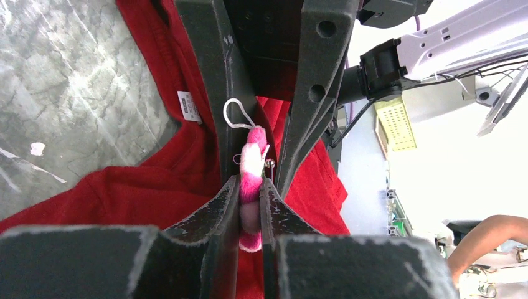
**Question:** What translation, in cm, carries the fingertip point onto the small white label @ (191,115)? Express it along the camera axes: x right, y down, z forward.
**Answer:** (-5.2, -4.6, 6.8)

